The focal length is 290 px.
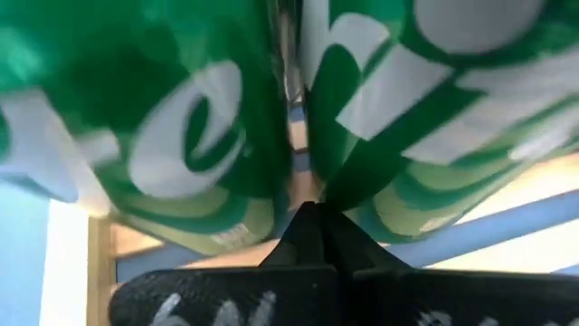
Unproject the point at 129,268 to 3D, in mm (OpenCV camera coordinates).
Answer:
(-69, 44, 124)

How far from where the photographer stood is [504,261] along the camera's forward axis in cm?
11.5

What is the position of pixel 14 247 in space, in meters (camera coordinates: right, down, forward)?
(-0.127, 0.037, 0.132)

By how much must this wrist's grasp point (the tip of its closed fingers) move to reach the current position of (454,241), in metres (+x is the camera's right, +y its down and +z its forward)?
(0.057, 0.013, 0.011)

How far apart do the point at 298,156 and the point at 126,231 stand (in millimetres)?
85

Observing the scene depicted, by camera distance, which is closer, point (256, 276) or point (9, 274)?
point (256, 276)

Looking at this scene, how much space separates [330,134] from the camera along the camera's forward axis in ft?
0.266

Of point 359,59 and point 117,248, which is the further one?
point 117,248

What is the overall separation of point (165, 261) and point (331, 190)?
0.258 ft

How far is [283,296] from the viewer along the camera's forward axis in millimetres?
36

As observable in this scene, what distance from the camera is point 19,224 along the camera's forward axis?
13.7cm

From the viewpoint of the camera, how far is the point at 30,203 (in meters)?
0.141

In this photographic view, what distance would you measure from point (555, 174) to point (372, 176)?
0.106m

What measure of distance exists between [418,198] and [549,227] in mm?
76

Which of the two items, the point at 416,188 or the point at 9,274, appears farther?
the point at 9,274

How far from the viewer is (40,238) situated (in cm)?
13.4

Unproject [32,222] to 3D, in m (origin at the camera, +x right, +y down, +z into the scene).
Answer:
(-0.123, 0.027, 0.137)

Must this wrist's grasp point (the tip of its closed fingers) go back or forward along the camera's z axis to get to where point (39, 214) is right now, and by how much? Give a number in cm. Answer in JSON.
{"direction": "forward", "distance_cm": 2.9}

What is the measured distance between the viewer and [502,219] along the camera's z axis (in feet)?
0.402

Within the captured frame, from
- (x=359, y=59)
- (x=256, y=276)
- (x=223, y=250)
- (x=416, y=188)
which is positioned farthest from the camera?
(x=223, y=250)

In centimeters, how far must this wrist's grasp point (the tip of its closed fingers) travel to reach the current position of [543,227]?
9.4

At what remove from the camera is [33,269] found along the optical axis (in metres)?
0.128

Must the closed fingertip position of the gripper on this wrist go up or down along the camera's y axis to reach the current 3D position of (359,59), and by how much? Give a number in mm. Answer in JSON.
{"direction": "up", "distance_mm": 40}

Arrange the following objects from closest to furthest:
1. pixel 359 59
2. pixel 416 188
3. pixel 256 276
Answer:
pixel 256 276, pixel 359 59, pixel 416 188

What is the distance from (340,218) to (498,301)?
5.3 centimetres

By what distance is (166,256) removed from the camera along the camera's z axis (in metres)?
0.125
